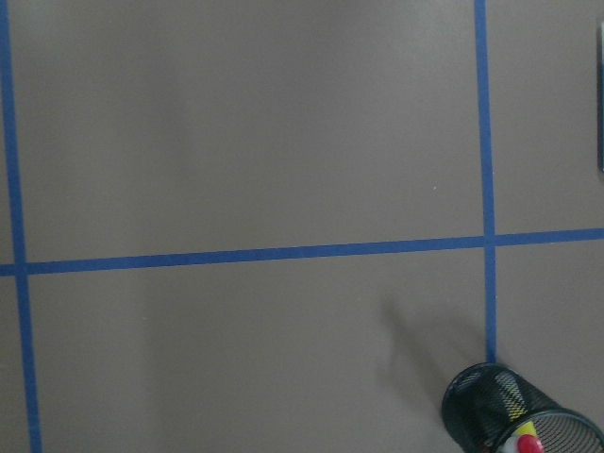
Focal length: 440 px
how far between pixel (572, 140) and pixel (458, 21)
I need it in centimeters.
14.5 centimeters
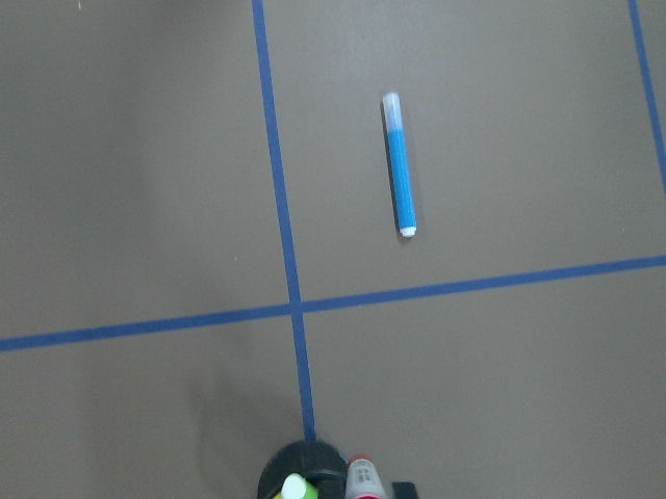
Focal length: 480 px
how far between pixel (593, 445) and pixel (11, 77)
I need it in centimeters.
62.7 centimeters
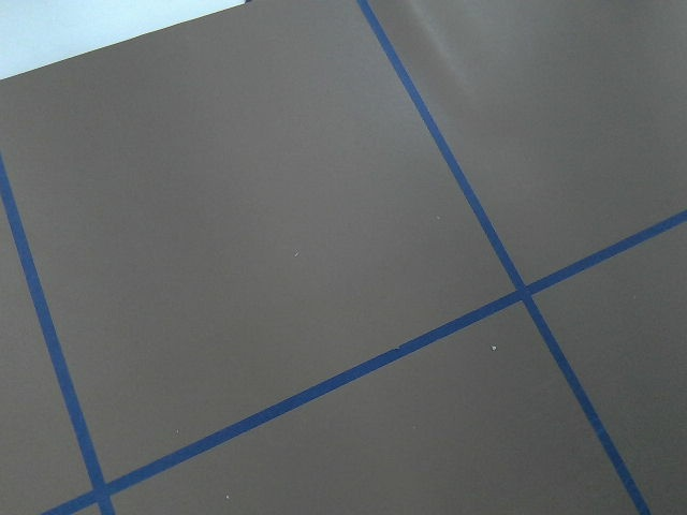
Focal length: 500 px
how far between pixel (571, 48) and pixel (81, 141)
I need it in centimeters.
52.9 centimeters
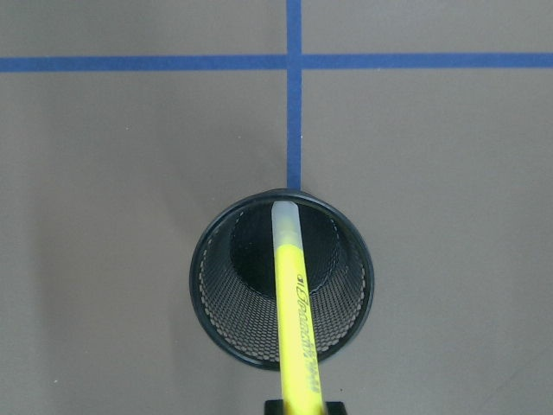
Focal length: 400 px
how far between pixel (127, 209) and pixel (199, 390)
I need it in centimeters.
14.6 centimeters
